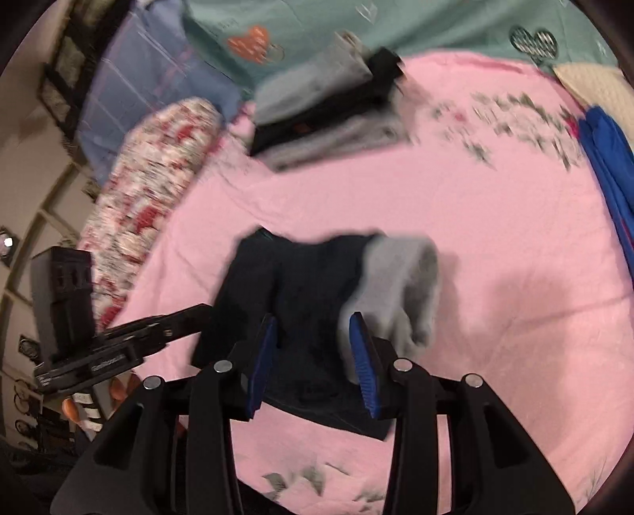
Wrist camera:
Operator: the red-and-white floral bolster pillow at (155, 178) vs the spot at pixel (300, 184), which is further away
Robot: red-and-white floral bolster pillow at (155, 178)
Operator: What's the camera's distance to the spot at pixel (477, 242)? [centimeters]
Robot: 20.8
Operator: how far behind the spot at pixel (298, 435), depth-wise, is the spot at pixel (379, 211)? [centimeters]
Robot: 11.8
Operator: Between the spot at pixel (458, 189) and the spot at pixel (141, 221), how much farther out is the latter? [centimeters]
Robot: 25.0
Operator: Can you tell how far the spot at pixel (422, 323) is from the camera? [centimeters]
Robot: 15.6
